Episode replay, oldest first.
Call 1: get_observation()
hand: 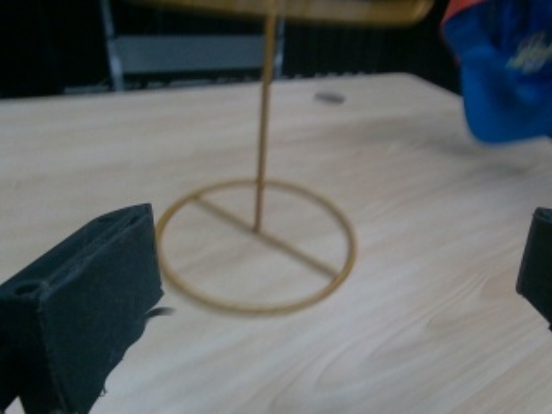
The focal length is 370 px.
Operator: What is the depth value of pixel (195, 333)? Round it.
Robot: around 23 centimeters
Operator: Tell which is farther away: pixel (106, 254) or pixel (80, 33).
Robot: pixel (80, 33)
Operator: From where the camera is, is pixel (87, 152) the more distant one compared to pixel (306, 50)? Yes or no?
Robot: no
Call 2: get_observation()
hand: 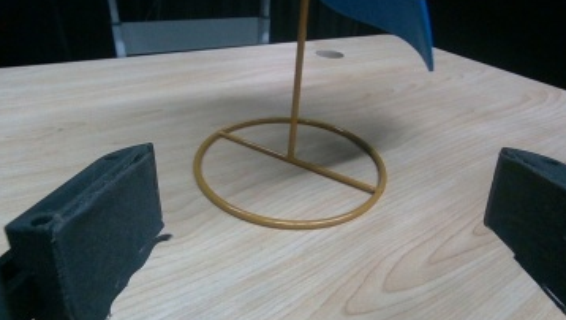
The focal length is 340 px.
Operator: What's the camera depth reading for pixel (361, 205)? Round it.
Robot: around 24 centimeters
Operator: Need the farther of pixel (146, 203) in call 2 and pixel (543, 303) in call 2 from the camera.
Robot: pixel (543, 303) in call 2
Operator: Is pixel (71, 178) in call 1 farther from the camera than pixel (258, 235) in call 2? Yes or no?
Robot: yes
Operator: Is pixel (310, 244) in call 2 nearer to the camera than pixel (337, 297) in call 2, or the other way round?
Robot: pixel (337, 297) in call 2
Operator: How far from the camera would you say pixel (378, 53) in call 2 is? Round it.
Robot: around 61 centimeters
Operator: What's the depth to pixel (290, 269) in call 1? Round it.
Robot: around 27 centimeters
